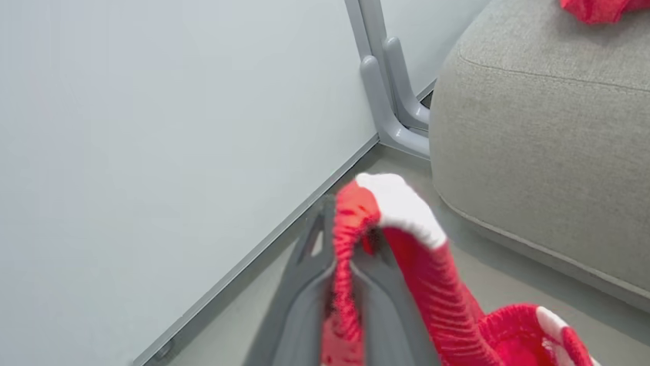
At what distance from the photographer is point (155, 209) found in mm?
530

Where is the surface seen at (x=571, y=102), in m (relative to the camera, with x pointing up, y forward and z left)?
(0.074, 0.336, -0.226)

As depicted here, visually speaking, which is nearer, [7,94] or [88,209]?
[7,94]

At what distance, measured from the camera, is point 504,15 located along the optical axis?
0.421 metres

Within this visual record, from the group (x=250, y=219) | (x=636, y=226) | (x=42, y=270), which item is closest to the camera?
(x=636, y=226)

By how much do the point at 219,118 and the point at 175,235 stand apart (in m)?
0.190

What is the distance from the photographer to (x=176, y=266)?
58.3 cm

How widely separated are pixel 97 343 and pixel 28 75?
38.3cm

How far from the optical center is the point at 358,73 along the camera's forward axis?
69.5 cm

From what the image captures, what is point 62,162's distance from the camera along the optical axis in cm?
43.8

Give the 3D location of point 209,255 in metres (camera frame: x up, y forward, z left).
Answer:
(-0.122, 0.617, 0.192)

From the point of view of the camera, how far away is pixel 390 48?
0.714m

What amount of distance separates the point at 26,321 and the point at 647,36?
29.46 inches

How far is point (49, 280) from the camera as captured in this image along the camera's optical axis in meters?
0.466

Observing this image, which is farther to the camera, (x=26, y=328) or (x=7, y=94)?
(x=26, y=328)

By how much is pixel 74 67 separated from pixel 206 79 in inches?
6.14

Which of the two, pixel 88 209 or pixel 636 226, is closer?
pixel 636 226

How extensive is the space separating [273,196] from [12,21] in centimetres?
41.0

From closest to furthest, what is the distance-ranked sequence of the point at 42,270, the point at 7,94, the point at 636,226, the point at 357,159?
the point at 636,226
the point at 7,94
the point at 42,270
the point at 357,159

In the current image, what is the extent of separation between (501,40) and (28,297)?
0.641 metres

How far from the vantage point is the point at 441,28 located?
80.9 cm

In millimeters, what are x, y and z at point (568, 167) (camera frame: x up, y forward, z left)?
(15, 354, -237)

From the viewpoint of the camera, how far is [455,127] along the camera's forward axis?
1.456 ft
